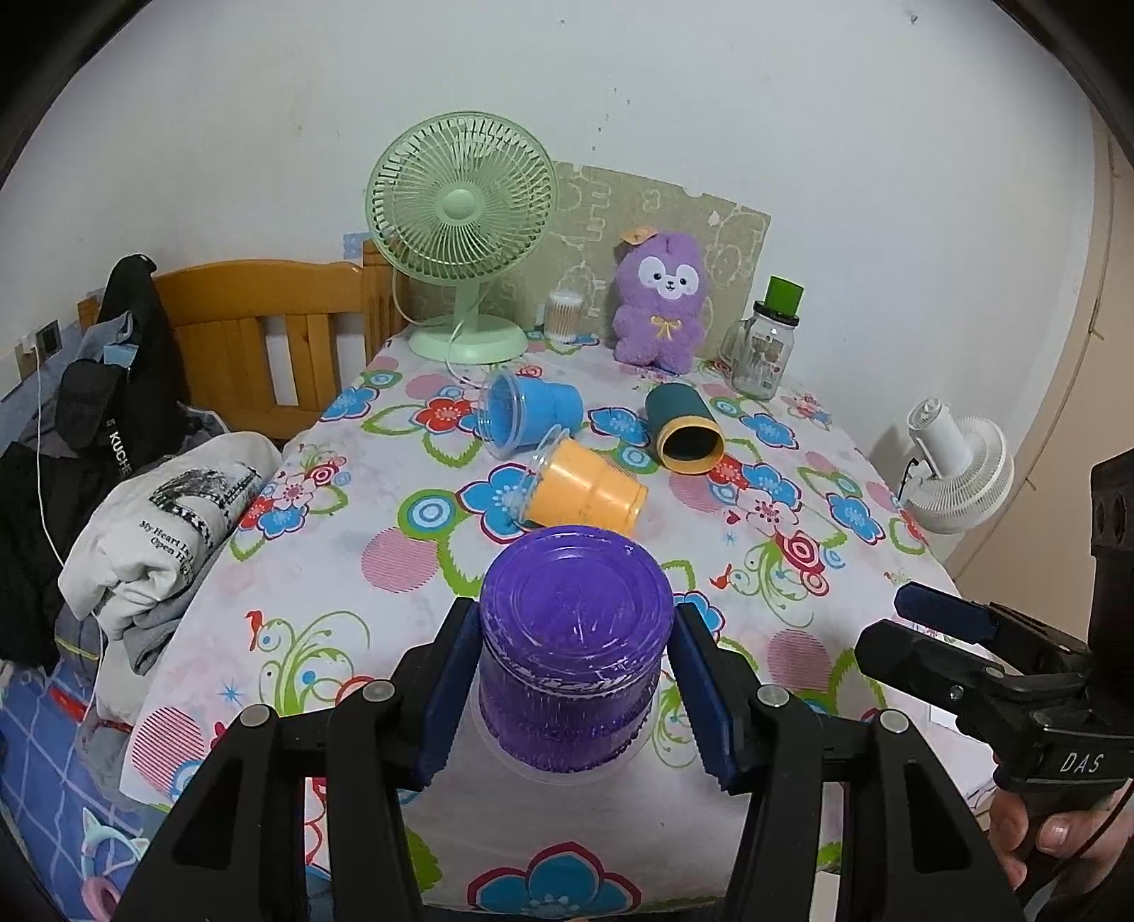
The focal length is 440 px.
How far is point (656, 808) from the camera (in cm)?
18.0
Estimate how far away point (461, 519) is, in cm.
32.5
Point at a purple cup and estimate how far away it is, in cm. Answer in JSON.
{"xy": [576, 606], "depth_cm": 11.1}
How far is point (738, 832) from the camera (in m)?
0.169
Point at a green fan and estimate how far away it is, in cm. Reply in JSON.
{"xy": [462, 193], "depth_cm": 36.8}
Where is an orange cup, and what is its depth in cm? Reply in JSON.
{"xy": [573, 484], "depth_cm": 28.9}
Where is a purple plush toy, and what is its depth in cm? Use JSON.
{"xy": [663, 283], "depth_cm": 56.3}
